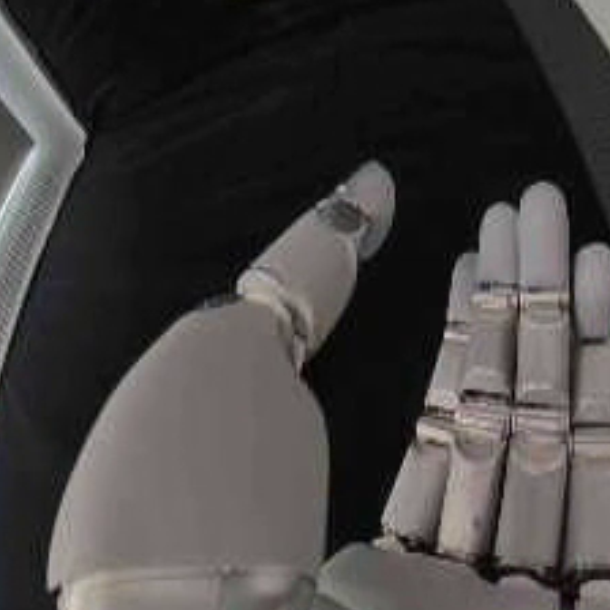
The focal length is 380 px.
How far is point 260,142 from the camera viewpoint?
111.7 centimetres

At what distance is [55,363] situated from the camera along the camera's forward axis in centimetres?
114.8

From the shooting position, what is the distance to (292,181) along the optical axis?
3.259ft

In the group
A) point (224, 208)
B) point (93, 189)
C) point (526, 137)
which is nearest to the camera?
point (526, 137)

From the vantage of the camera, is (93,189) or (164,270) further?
(93,189)

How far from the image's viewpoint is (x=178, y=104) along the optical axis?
56.56 inches

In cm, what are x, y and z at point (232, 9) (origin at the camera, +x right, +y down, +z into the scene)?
(-33.0, -99.5, 138.9)

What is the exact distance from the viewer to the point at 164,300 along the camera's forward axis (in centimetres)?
101.5

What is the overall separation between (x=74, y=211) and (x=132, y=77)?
60.0 cm

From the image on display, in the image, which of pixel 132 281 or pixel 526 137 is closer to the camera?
pixel 526 137

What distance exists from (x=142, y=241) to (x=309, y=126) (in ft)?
1.991

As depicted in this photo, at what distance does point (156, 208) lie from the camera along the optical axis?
3.957 feet

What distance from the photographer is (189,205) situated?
3.725 ft

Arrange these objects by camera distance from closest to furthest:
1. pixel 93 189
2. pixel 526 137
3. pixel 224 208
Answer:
pixel 526 137 < pixel 224 208 < pixel 93 189

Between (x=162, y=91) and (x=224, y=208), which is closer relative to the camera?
(x=224, y=208)

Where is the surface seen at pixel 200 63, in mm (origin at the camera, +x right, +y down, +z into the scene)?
(-473, -835, 1477)

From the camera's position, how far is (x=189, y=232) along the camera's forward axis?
1.083 meters

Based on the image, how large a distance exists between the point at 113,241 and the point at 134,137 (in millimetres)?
467

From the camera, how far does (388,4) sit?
46.03 inches

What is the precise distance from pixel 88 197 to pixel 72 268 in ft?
0.989

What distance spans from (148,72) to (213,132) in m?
0.705

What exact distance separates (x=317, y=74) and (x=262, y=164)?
32.9cm

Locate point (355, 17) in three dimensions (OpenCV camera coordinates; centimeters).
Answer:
(15.8, -84.5, 120.5)
